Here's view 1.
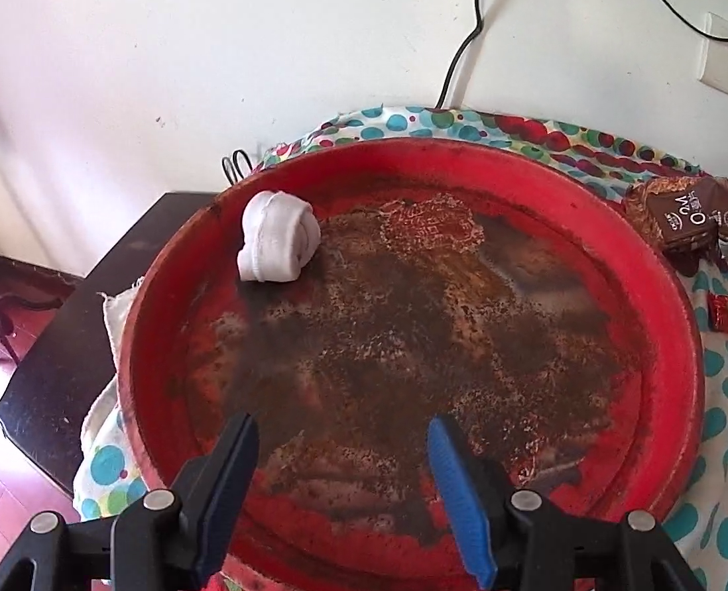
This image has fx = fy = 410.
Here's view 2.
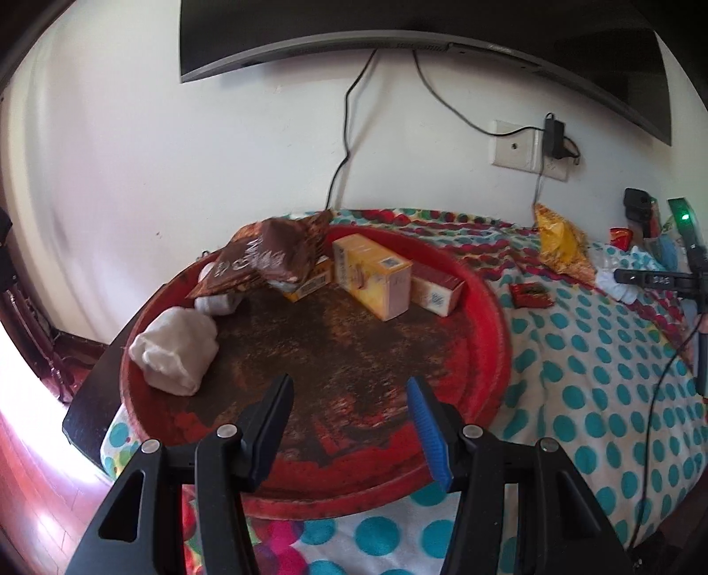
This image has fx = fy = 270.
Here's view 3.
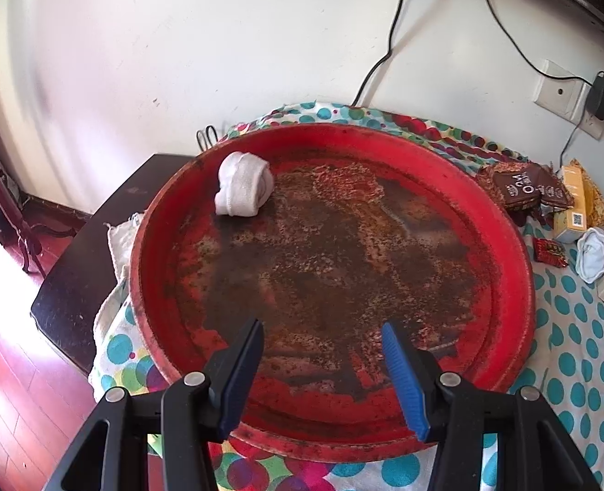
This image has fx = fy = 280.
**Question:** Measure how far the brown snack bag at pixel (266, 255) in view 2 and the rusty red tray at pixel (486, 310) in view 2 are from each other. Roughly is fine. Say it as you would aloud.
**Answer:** eighteen centimetres

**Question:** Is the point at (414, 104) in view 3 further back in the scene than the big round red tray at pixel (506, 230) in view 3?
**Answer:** yes

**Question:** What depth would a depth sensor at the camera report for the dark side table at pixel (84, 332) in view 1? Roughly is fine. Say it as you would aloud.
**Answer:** forty-four centimetres

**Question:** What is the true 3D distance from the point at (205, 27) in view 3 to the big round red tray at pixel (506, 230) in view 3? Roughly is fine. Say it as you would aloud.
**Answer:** fifty-six centimetres

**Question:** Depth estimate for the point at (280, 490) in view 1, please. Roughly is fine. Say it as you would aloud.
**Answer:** seventeen centimetres

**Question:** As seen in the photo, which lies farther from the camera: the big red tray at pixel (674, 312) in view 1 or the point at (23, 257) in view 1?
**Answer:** the point at (23, 257) in view 1

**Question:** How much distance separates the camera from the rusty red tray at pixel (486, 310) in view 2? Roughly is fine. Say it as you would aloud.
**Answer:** twenty-one centimetres

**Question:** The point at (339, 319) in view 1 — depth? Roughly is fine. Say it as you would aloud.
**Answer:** twenty-four centimetres

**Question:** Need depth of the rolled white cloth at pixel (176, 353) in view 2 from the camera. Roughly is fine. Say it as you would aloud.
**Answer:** sixteen centimetres

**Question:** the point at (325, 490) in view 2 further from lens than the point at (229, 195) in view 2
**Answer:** no

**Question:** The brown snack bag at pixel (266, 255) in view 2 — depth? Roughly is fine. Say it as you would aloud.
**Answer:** nineteen centimetres

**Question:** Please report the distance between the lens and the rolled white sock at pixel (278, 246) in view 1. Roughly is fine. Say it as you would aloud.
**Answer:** twenty-three centimetres

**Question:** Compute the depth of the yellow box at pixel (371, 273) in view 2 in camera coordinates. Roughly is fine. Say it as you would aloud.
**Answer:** twenty-three centimetres

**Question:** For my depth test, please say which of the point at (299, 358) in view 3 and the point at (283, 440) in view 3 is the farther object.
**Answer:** the point at (299, 358) in view 3

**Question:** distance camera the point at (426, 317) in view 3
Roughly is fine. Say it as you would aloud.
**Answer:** nineteen centimetres

